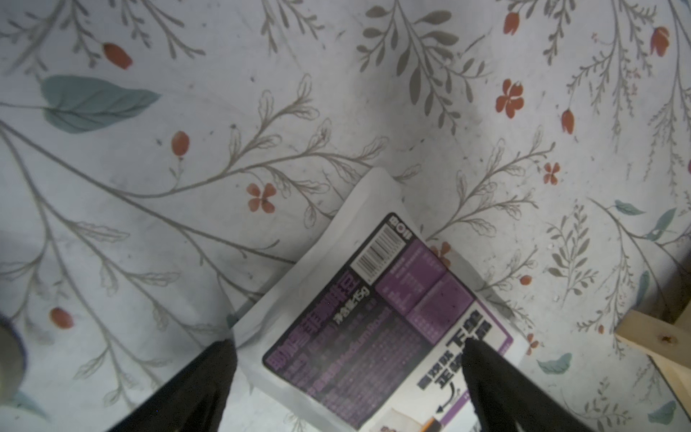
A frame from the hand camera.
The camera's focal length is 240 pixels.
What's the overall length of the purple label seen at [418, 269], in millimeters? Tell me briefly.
End to end, the purple label seen at [418, 269] spans about 26 millimeters.
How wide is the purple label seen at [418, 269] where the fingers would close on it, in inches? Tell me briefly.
Edge to edge, the purple label seen at [418, 269] spans 0.7 inches.
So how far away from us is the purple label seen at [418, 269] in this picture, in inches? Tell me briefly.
In camera coordinates, the purple label seen at [418, 269] has a depth of 3.9 inches.
